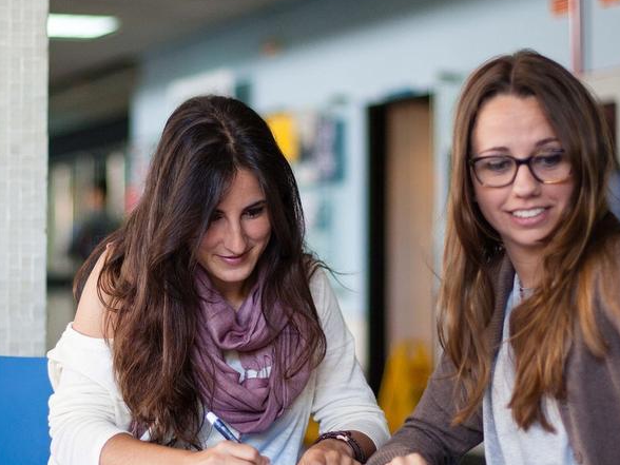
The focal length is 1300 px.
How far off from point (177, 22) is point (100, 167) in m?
4.48

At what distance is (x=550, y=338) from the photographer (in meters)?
1.66

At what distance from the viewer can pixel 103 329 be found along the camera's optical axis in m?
2.01

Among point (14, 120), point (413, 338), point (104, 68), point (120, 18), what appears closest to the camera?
point (14, 120)

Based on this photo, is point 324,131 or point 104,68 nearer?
point 324,131

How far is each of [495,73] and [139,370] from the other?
687 millimetres

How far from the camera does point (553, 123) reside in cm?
173

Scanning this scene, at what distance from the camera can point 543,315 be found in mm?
1680

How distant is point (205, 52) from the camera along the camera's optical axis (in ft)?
34.0

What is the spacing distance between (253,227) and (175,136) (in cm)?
19

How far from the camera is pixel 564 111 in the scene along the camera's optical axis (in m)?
1.72

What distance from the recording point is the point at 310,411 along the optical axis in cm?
215

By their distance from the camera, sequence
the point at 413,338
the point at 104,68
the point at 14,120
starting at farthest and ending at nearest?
the point at 104,68, the point at 413,338, the point at 14,120

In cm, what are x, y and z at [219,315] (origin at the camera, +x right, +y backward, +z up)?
(-14, -206, -13)

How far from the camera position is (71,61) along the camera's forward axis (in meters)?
11.7

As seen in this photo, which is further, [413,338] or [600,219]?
[413,338]

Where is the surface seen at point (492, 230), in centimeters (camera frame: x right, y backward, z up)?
(26, -187, 0)

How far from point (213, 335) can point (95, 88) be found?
35.7ft

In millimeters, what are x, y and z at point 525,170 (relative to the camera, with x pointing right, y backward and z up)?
(283, -1724, 82)

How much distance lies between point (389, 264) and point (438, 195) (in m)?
0.95

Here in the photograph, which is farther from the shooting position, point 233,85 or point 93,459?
point 233,85

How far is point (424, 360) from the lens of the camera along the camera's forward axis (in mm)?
7447

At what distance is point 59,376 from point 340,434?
0.46 m
